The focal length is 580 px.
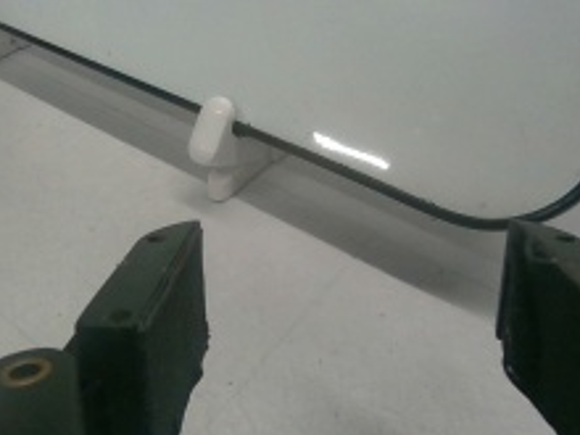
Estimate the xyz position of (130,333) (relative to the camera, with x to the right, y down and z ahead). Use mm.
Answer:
(-19, 14, 69)

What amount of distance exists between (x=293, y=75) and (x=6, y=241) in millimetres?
116

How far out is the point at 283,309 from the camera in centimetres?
17.2

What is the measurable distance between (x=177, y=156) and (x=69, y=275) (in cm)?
6.4

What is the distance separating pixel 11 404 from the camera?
0.06 metres

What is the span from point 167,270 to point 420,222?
0.12m

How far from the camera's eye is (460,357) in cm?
15.5

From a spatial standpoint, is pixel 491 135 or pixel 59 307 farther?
pixel 59 307

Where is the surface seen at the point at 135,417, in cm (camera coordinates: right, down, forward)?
(-1.9, 2.5, 7.1)

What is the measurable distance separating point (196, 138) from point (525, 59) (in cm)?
10.2

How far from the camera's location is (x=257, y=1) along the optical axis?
0.603ft

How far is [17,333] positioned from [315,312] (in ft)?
0.30

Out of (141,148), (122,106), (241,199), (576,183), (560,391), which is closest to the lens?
(560,391)

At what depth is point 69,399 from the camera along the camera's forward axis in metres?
0.06

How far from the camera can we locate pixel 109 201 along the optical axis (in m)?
0.21

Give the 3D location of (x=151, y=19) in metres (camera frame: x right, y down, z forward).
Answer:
(-0.050, -0.071, 0.209)

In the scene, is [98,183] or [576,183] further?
[98,183]

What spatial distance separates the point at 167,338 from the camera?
7.8 centimetres

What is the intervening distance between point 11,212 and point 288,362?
0.403 ft

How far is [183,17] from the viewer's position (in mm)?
201

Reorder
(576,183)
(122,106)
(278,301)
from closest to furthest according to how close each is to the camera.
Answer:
(576,183) < (278,301) < (122,106)

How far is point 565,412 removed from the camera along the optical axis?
3.16 inches

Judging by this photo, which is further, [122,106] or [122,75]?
[122,106]
